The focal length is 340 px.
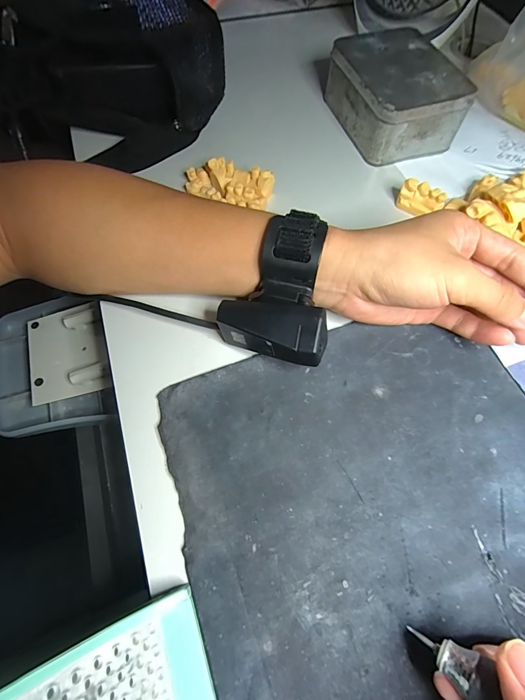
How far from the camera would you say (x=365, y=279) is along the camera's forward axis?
20.1 centimetres

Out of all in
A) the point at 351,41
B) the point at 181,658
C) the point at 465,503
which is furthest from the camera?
the point at 351,41

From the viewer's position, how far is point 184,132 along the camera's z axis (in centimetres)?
31.8

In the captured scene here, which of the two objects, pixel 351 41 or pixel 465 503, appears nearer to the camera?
pixel 465 503

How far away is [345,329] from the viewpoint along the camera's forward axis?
0.25 metres

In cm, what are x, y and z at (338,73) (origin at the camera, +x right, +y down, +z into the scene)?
(7.5, -27.2, 33.1)

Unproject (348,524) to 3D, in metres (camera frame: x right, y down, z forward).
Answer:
(0.049, 0.100, 0.194)

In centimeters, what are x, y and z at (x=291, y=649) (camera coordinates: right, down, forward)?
(1.5, 15.1, 16.9)

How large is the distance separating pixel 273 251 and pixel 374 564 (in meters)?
0.19

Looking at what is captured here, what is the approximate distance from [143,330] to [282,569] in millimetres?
181

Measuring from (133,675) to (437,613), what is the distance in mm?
152

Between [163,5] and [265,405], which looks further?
[163,5]

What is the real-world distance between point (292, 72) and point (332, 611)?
0.55 meters

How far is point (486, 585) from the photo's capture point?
181mm

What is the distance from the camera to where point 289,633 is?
0.17 metres

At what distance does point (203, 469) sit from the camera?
0.671ft

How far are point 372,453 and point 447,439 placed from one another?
0.163 feet

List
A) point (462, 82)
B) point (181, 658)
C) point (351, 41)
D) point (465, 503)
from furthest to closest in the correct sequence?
point (351, 41) → point (462, 82) → point (465, 503) → point (181, 658)

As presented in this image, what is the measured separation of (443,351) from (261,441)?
0.14 m

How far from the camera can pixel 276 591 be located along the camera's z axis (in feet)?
0.59

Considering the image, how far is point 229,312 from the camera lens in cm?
22.1

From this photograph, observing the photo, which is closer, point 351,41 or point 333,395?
point 333,395

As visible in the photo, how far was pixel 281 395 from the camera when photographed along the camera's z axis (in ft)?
0.74
